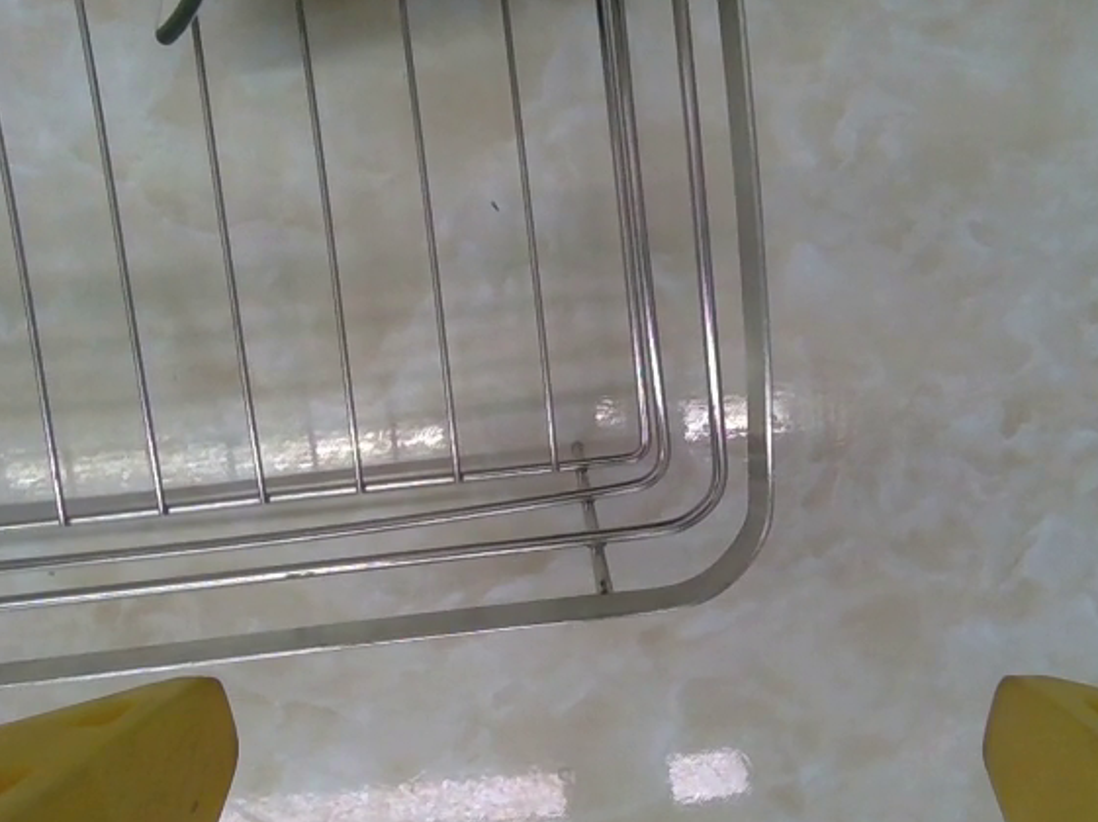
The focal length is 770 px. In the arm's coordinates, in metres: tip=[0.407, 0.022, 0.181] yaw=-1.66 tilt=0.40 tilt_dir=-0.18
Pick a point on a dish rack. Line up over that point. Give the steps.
Dish rack: at (447, 388)
Spot straight below the gripper: (596, 580)
Error right in the picture ≈ -0.047 m
Error up in the picture ≈ 0.039 m
Picture right, in the arm's axes = (cos(yaw), sin(yaw)) = (cos(-1.66), sin(-1.66)) = (-0.089, -0.996)
Picture up, in the arm's axes = (-sin(yaw), cos(yaw)) = (0.996, -0.089)
Move = error right × picture right + error up × picture up = -0.047 × (-0.089, -0.996) + 0.039 × (0.996, -0.089) = (0.043, 0.043) m
Target = tip + move = (0.407, 0.022) + (0.043, 0.043) = (0.450, 0.065) m
Length of the move = √(0.043² + 0.043²) = 0.061 m
Lined up to begin with (within 0.02 m)? 0.061 ≥ 0.02, so no
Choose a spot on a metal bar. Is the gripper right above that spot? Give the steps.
Metal bar: at (61, 503)
Spot straight below the gripper: (596, 580)
Error right in the picture ≈ -0.174 m
Error up in the picture ≈ 0.002 m
Picture right, in the arm's axes = (cos(yaw), sin(yaw)) = (cos(-1.66), sin(-1.66)) = (-0.089, -0.996)
Picture up, in the arm's axes = (-sin(yaw), cos(yaw)) = (0.996, -0.089)
Move = error right × picture right + error up × picture up = -0.174 × (-0.089, -0.996) + 0.002 × (0.996, -0.089) = (0.017, 0.173) m
Target = tip + move = (0.407, 0.022) + (0.017, 0.173) = (0.424, 0.195) m
Length of the move = √(0.017² + 0.173²) = 0.174 m
Lined up (within 0.02 m)? 0.174 ≥ 0.02, so no
